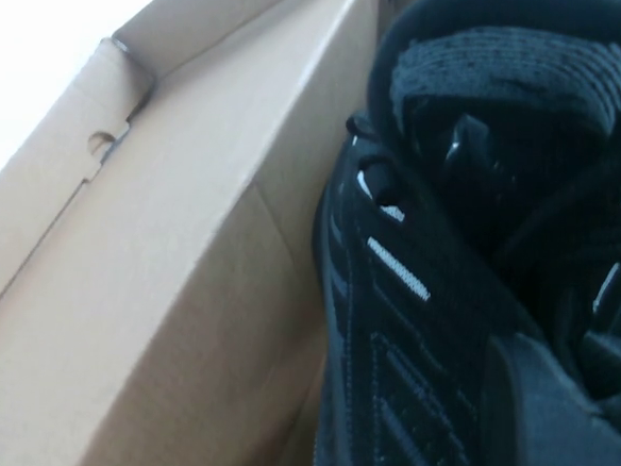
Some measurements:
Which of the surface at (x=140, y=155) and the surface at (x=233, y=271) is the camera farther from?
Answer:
the surface at (x=140, y=155)
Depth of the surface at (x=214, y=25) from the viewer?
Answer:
14.0 in
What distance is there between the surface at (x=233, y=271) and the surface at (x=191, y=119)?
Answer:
4.5 in
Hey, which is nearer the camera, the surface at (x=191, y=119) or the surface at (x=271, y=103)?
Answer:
the surface at (x=271, y=103)
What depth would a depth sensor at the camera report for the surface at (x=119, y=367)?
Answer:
7.0 in
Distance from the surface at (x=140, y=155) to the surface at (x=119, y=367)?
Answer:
6.7 in
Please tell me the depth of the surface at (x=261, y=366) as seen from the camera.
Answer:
9.5 in
